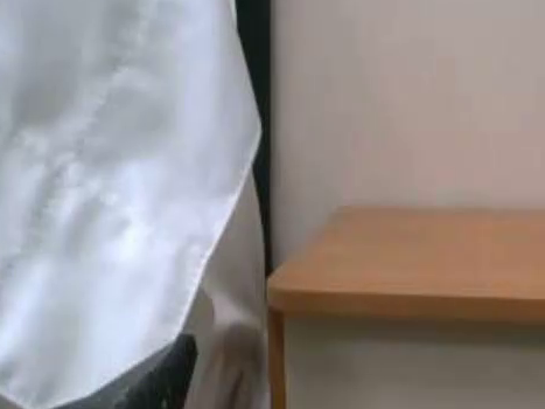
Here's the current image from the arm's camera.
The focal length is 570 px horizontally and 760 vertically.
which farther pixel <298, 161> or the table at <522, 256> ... pixel <298, 161>
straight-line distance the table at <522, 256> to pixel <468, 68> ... 0.275 m
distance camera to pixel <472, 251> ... 0.487 m
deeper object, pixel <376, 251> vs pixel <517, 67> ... pixel <517, 67>
